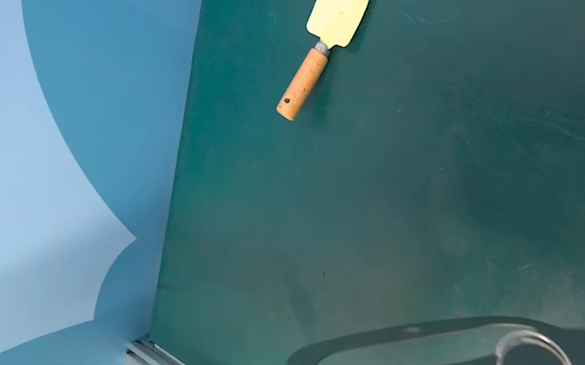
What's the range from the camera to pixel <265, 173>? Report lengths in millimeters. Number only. 568
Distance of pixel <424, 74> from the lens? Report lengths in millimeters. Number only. 415
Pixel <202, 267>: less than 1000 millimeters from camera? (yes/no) Yes
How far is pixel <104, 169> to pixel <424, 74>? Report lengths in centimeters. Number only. 49.1
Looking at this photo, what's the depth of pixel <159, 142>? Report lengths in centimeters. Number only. 73.7
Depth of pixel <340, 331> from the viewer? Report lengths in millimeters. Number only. 447
